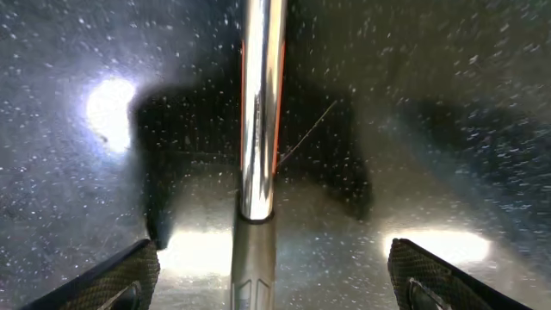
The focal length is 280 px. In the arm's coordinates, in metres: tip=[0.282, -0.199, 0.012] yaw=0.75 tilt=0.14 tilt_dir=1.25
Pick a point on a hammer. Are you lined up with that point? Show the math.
Hammer: at (262, 112)
Where the gripper would land: (273, 234)
Gap right in the picture ≈ -0.005 m
Gap up in the picture ≈ 0.047 m
Picture right, in the arm's axes = (cos(yaw), sin(yaw)) = (cos(0.75), sin(0.75)) = (0.732, 0.682)
Picture up, in the arm's axes = (-sin(yaw), cos(yaw)) = (-0.682, 0.732)
Move = gap right · picture right + gap up · picture up = -0.005 · (0.732, 0.682) + 0.047 · (-0.682, 0.732) = (-0.036, 0.031) m
Target = tip + move = (0.282, -0.199) + (-0.036, 0.031) = (0.246, -0.168) m
Distance to move = √((-0.036)² + 0.031²) = 0.048 m
Lined up (within 0.02 m)? 0.048 ≥ 0.02, so no
